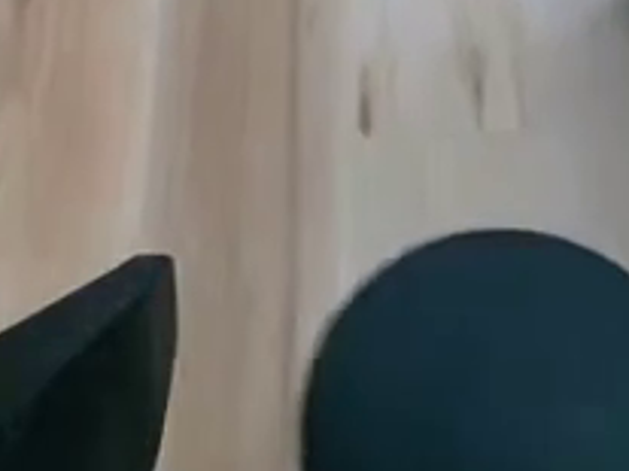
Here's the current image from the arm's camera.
<question>Report the depth value at the surface at (363,372). In mm, please.</question>
<answer>110</answer>
<question>Tell me if the surface at (475,10) is beyond 600 mm from the camera. Return a boolean.</question>
<answer>false</answer>
<question>How far is the surface at (132,426) from me, looking through this camera? In mm, please.</question>
<answer>95</answer>
<question>Give me the range from the camera to the surface at (268,275). In mm, please.</question>
<answer>218</answer>
<question>Which of the surface at (268,7) and the surface at (344,320) is the camera farther from?</question>
<answer>surface at (268,7)</answer>
<question>Could you estimate how far the surface at (226,259) is from the camera? In mm, please.</question>
<answer>220</answer>
